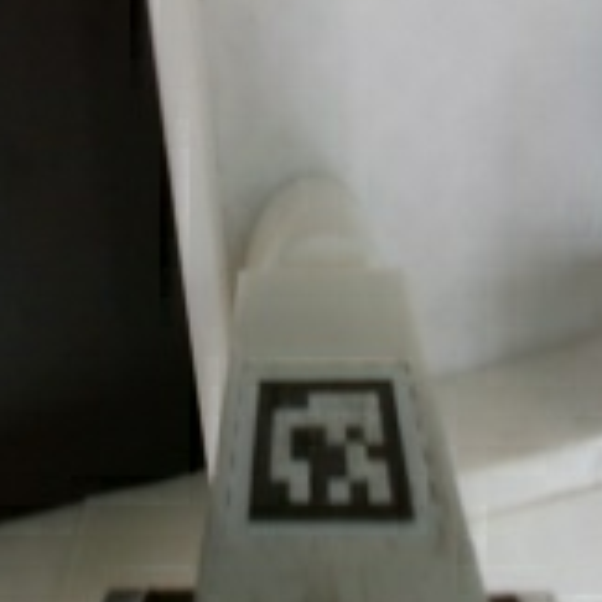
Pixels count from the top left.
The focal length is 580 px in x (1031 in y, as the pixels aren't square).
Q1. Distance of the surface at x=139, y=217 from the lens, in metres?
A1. 0.14

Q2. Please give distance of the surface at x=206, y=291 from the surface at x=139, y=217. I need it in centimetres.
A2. 3

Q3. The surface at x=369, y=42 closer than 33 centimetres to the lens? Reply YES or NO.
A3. YES.

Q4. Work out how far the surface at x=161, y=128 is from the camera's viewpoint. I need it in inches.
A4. 5

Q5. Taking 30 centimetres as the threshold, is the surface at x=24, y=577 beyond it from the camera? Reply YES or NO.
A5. NO.

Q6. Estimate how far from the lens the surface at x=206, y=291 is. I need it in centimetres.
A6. 11

